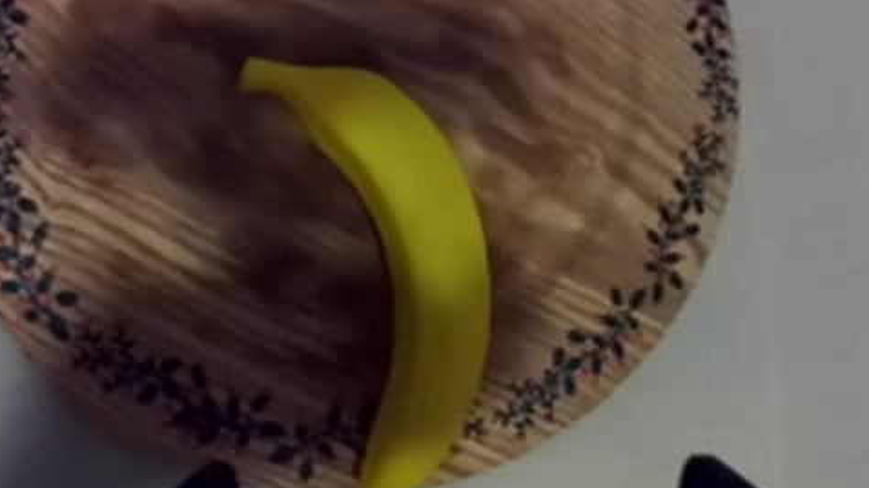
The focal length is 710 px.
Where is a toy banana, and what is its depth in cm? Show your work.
Location: (430, 294)
Edges: (335, 68), (449, 454)
Size in pixels = √((449 − 335)² + (454 − 68)²) = 402 px
True size ≈ 12.5 cm
Depth = focal length × true size ÷ size in pixels = 710 × 12.5 ÷ 402 = 22.1 cm
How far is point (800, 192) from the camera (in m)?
0.309
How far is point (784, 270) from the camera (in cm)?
31.2
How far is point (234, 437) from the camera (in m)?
0.217
